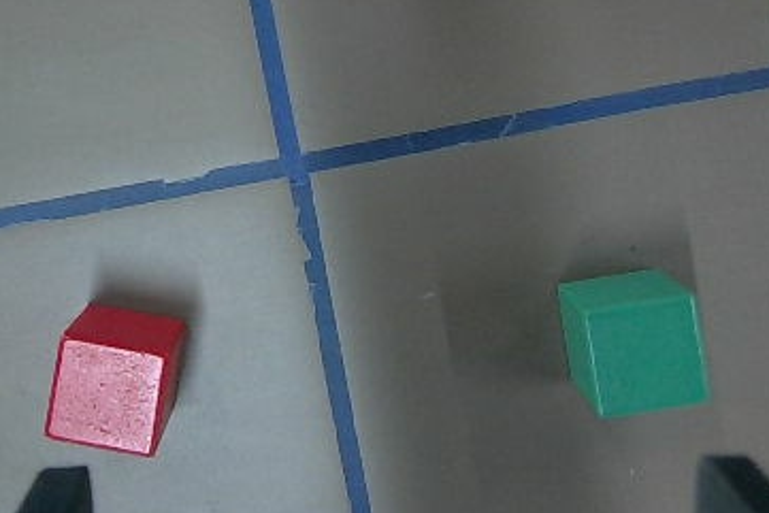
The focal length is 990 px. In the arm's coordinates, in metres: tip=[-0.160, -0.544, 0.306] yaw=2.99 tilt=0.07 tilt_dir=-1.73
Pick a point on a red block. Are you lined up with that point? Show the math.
Red block: at (118, 369)
Spot straight below the gripper: (342, 219)
Offset right in the image ≈ -0.098 m
Offset up in the image ≈ -0.055 m
Image right, in the arm's axes = (cos(yaw), sin(yaw)) = (cos(2.99), sin(2.99)) = (-0.989, 0.151)
Image up, in the arm's axes = (-sin(yaw), cos(yaw)) = (-0.151, -0.989)
Move = offset right × image right + offset up × image up = -0.098 × (-0.989, 0.151) + (-0.055) × (-0.151, -0.989) = (0.105, 0.040) m
Target = tip + move = (-0.160, -0.544) + (0.105, 0.040) = (-0.055, -0.504) m
Distance to move = √(0.105² + 0.040²) = 0.112 m
Lined up (within 0.02 m)? 0.112 ≥ 0.02, so no
